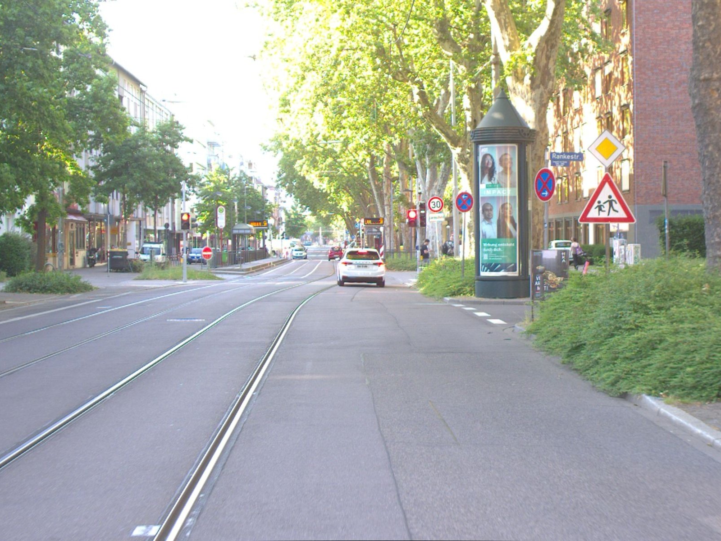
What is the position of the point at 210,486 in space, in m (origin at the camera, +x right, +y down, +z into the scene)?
(-0.92, 1.32, 9.55)

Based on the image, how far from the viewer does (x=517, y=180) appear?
39.8m

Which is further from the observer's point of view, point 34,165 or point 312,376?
point 34,165

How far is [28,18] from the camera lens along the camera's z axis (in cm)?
4307

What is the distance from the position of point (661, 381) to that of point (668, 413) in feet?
3.02

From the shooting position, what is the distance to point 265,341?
23.8 meters

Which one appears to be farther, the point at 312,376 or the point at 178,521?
the point at 312,376

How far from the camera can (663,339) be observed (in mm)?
15861

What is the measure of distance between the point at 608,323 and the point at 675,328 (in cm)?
154

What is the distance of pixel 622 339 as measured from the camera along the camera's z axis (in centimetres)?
1732

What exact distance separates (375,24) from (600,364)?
3223 centimetres

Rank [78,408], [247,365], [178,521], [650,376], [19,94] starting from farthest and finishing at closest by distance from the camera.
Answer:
[19,94]
[247,365]
[650,376]
[78,408]
[178,521]

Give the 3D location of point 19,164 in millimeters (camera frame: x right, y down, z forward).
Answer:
(-9442, -2906, 42809)

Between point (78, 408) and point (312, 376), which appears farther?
point (312, 376)

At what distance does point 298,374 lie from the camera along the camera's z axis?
58.3ft

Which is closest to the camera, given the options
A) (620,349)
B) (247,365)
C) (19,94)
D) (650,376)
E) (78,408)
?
(78,408)

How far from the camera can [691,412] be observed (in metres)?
14.1

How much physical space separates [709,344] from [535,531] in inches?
284

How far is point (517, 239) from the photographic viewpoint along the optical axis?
39.8 meters

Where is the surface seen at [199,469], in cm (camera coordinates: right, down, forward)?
(-109, 133, 1044)

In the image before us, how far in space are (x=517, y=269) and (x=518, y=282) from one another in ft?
1.15

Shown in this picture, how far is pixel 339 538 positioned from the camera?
8024 millimetres

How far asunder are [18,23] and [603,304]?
1073 inches
